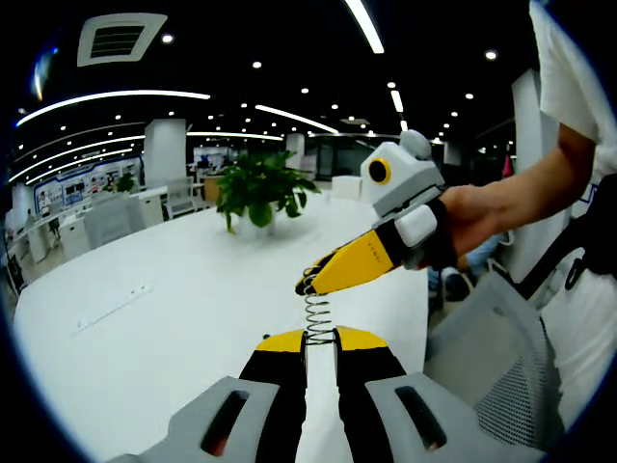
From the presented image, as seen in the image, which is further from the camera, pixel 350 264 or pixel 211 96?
pixel 211 96

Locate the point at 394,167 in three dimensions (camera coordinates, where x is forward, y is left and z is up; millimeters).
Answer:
(179, -76, 65)

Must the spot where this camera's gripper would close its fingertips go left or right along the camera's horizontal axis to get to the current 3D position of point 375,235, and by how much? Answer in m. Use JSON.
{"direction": "right", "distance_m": 0.033}

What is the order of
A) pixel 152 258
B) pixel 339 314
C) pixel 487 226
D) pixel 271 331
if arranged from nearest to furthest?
pixel 487 226
pixel 271 331
pixel 339 314
pixel 152 258

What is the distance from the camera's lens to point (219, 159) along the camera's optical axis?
5.544 meters

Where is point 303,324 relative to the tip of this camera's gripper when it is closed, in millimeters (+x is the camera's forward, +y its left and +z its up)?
(222, 26, -99)

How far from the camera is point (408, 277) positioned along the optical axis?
484 mm

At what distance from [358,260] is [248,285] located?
384 mm

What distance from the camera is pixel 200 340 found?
0.272 meters

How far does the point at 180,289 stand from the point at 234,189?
0.358m

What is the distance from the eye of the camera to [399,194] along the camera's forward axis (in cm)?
18.4

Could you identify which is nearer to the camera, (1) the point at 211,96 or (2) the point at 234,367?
(2) the point at 234,367

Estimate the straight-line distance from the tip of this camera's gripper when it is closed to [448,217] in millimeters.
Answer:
161

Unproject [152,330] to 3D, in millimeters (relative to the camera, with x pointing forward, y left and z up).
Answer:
(262, 308, -180)

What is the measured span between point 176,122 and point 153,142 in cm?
86.1

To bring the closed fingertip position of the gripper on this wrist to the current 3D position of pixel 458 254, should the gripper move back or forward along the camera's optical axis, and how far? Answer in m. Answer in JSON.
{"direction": "forward", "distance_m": 0.067}

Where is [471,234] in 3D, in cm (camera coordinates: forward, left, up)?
(17.1, -16.6, 0.0)

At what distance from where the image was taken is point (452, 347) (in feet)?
0.736

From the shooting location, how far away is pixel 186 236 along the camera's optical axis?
70.2cm

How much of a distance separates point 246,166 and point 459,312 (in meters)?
0.682

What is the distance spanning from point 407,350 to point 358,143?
19.624 ft

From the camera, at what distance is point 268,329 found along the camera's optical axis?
32.1cm

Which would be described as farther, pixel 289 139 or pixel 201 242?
pixel 289 139

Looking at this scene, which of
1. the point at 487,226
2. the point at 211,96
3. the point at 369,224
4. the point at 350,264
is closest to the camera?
the point at 350,264

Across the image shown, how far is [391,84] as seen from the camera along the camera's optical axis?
9.775 ft

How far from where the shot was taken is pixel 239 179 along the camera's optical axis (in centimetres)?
60.4

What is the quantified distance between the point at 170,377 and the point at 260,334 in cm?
17.8
